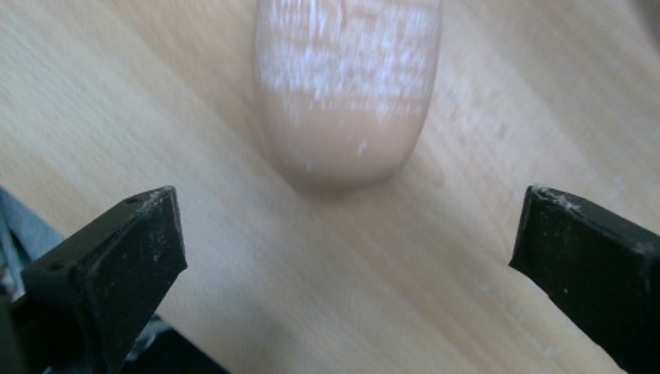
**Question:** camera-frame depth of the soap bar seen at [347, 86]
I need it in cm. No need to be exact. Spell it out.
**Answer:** Ten centimetres

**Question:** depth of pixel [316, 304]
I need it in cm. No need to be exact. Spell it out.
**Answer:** Fourteen centimetres

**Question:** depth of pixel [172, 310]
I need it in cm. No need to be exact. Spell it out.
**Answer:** Fourteen centimetres

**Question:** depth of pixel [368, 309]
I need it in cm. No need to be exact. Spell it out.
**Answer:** Fourteen centimetres

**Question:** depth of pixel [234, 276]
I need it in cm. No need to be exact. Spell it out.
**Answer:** Fourteen centimetres

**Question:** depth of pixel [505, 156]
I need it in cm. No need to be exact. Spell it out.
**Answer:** Thirteen centimetres

